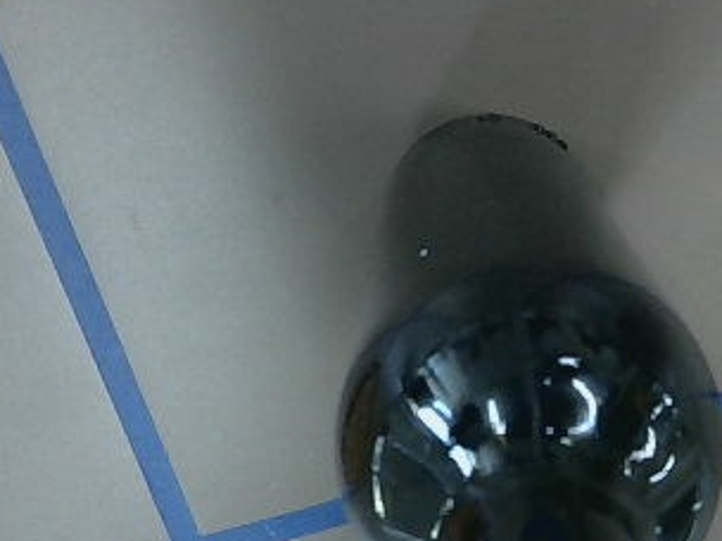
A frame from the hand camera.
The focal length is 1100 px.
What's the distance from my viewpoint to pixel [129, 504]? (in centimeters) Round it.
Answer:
About 38 centimeters.
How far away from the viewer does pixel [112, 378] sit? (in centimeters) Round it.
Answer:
Looks like 36 centimeters.
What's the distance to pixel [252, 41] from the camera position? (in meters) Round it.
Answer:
Estimated at 0.33 meters.
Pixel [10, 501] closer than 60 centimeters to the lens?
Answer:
Yes.
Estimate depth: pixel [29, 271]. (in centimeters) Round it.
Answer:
Estimated at 35 centimeters.
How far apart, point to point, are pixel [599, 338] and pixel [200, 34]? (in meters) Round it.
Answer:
Roughly 0.18 meters in a straight line.
